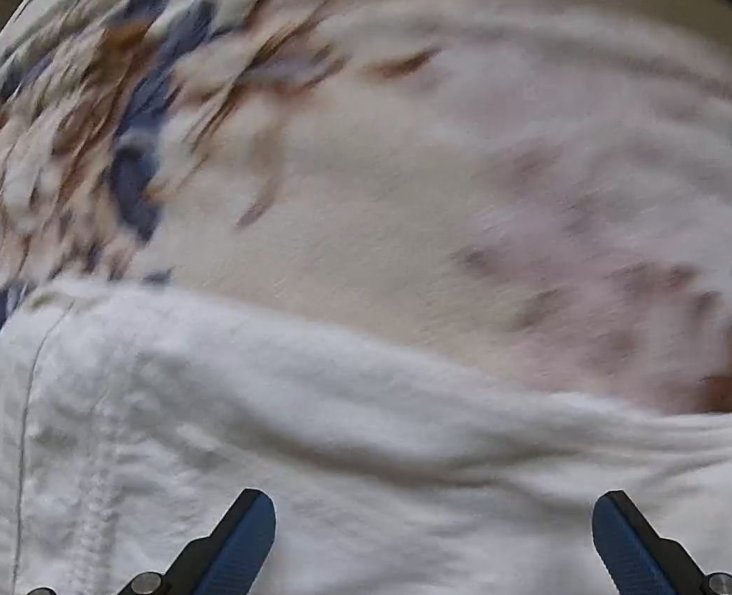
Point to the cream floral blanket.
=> x=427, y=190
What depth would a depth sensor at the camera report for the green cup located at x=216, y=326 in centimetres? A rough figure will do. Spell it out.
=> Can't see any green cup
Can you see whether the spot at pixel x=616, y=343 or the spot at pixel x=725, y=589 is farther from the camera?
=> The spot at pixel x=616, y=343
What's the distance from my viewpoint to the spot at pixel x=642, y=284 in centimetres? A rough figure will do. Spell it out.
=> Fifteen centimetres
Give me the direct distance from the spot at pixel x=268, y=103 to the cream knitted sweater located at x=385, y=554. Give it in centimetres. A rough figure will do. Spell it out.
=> Not in this picture
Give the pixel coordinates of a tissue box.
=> No tissue box in this image
